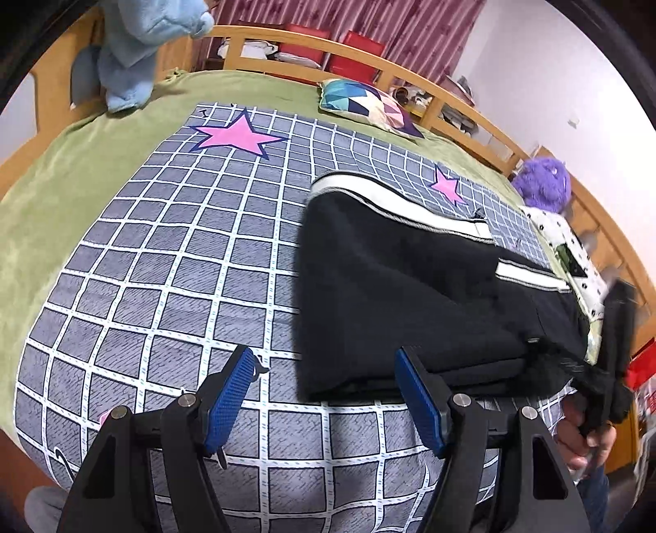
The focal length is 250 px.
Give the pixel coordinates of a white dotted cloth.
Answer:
(574, 254)

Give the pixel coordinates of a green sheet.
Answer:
[61, 172]

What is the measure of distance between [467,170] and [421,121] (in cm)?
36.1

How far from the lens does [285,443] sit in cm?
13.9

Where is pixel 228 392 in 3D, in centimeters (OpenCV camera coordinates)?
(-3.5, 3.9, 8.1)

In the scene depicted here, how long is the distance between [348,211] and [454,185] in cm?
45.1

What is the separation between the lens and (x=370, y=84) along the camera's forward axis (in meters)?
1.51

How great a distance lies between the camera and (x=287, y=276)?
0.22 m

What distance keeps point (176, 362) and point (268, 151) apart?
34.5 cm

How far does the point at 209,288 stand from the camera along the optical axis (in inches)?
7.36

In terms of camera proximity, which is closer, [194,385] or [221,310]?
[194,385]

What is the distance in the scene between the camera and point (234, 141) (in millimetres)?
352

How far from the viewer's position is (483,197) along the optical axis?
21.92 inches

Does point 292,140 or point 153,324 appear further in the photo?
point 292,140

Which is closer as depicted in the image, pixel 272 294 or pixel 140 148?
pixel 272 294

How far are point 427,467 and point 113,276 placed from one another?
29.9cm

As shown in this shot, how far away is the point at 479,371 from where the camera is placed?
6.97 inches

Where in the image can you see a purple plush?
(541, 184)

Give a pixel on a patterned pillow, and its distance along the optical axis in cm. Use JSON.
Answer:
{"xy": [369, 106], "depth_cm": 63.9}

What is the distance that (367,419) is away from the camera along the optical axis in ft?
0.54

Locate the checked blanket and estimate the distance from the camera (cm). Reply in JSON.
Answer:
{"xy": [164, 246], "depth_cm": 19.5}

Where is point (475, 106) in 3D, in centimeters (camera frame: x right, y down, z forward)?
(136.7, -161.5, 153.9)

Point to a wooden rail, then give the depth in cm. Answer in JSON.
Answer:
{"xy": [449, 98], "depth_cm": 82.0}
